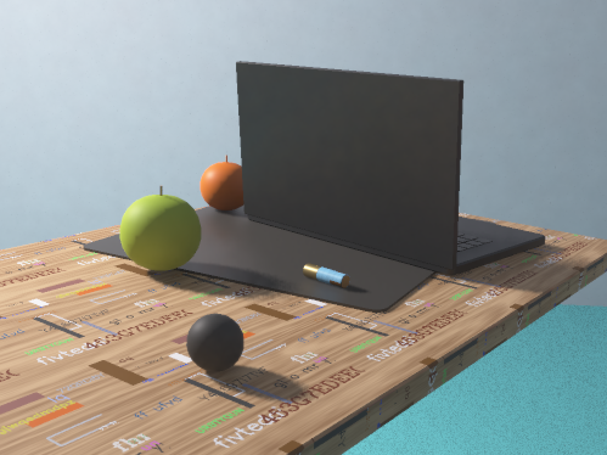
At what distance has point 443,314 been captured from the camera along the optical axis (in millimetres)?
737

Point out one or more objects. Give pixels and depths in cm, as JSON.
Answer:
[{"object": "laptop", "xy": [364, 164], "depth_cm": 88.5}, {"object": "battery", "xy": [326, 275], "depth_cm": 79.1}, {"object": "ball", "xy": [215, 342], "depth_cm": 56.5}]

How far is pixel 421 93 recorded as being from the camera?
2.656 ft

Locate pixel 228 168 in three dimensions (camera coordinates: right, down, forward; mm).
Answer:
(-101, -79, 1065)

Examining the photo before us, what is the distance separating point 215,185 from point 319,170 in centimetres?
18.3

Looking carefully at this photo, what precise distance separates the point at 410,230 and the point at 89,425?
1.512 feet

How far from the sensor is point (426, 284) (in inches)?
32.46

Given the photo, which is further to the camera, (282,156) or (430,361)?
(282,156)

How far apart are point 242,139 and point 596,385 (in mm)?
2120

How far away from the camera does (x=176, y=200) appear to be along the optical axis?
2.617 ft

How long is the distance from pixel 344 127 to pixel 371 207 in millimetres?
94

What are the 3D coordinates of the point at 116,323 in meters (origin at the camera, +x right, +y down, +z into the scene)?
(-0.159, 0.081, 0.671)

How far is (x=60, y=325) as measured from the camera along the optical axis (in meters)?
0.66

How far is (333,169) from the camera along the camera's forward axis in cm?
91.8

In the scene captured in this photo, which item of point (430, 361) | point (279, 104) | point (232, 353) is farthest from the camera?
point (279, 104)

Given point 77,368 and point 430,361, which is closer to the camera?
point 77,368

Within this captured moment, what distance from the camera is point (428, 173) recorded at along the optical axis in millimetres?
829

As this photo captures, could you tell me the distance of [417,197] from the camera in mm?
846
